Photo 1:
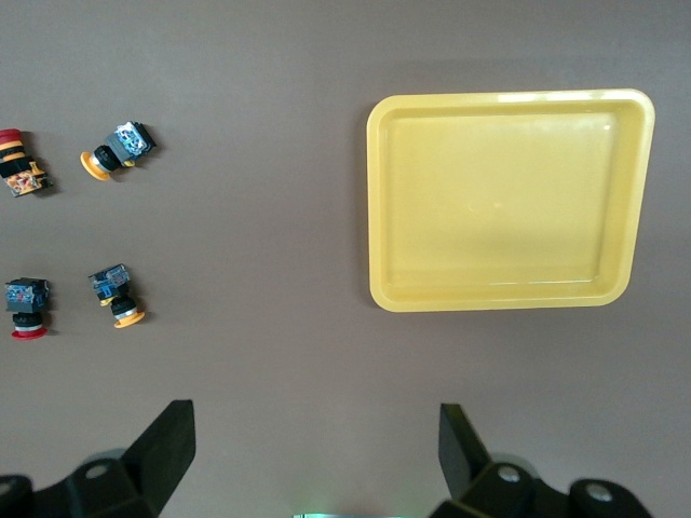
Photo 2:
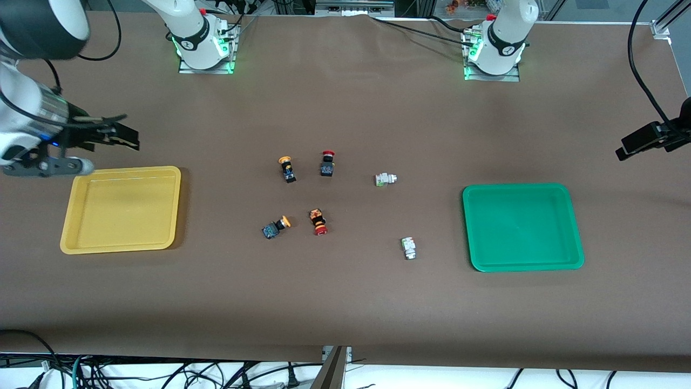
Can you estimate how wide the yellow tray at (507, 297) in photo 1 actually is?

~33.4 cm

